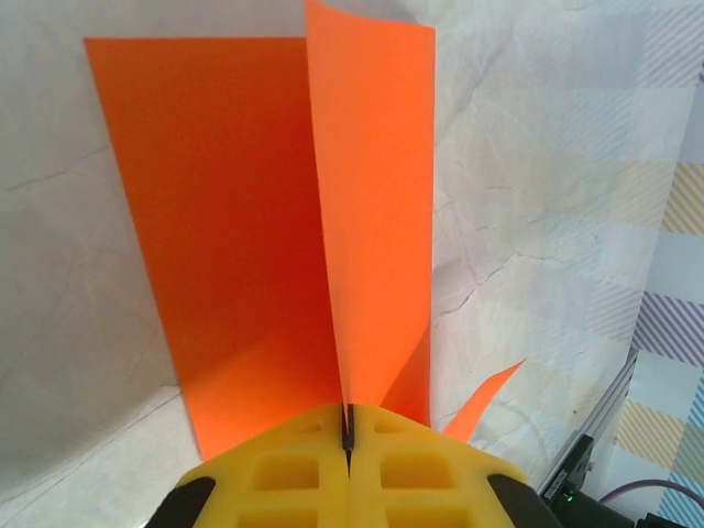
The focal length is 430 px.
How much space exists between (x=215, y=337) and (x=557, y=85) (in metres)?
0.195

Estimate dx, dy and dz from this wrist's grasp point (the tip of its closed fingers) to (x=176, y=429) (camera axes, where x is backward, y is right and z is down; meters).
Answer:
(-0.007, -0.040, 0.003)

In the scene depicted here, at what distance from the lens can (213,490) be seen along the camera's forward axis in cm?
6.0

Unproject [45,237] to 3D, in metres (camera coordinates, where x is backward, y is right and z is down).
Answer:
(-0.072, -0.051, -0.005)

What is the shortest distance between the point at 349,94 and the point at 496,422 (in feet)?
0.722

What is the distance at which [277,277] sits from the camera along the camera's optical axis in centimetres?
11.0

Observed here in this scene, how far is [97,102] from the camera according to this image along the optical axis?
0.073m

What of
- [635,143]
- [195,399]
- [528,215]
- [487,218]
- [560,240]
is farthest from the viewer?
[635,143]

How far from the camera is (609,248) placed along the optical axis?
353 mm

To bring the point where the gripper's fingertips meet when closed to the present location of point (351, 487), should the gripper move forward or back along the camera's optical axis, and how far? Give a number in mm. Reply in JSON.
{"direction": "back", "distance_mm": 32}

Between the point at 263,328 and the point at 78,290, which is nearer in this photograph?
the point at 78,290

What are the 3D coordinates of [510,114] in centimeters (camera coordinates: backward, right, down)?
(-17.7, 6.8, -6.2)

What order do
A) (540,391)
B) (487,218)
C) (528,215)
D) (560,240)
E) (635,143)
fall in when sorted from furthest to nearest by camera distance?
(635,143) > (540,391) > (560,240) > (528,215) > (487,218)

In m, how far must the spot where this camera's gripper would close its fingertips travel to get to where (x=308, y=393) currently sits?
0.039

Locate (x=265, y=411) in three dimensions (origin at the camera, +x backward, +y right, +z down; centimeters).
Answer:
(-11.8, -2.2, 4.0)

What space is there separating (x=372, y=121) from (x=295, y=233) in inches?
1.55

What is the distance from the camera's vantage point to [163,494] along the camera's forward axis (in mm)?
102

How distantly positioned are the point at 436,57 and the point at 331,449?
118mm

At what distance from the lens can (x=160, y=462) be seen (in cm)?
9.9

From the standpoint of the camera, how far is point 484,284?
0.651ft

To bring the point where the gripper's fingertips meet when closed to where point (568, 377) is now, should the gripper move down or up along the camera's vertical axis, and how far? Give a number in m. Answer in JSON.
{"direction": "down", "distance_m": 0.058}

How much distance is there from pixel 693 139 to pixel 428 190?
0.559 m

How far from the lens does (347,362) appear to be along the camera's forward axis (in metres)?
0.139

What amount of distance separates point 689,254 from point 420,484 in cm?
64.3

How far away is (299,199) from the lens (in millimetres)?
109

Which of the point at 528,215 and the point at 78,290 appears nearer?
the point at 78,290

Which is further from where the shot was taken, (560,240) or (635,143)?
(635,143)
